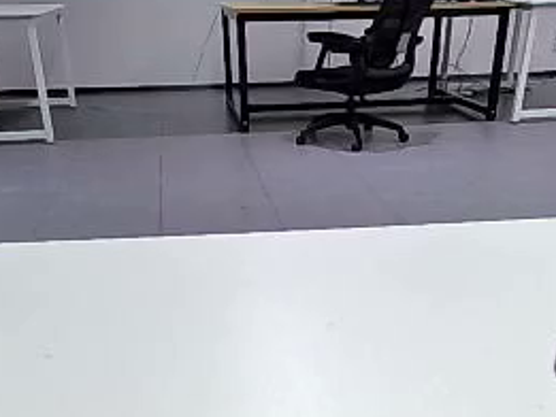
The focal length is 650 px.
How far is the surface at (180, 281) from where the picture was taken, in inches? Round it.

13 inches

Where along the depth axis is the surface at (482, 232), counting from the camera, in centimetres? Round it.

39 centimetres

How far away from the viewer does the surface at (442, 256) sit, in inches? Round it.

14 inches

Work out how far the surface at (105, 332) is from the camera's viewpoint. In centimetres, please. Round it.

29 centimetres

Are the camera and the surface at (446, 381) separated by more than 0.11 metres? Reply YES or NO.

YES

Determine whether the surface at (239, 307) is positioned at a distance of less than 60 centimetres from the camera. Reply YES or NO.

YES

